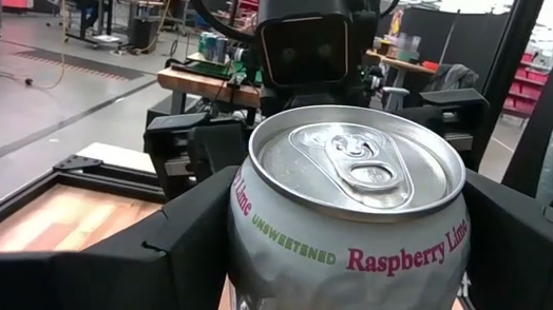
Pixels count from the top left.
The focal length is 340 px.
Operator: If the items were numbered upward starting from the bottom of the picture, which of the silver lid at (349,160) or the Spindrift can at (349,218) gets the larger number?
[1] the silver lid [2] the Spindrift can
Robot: [1] the silver lid
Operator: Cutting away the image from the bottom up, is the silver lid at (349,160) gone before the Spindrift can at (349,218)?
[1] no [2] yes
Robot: [1] no
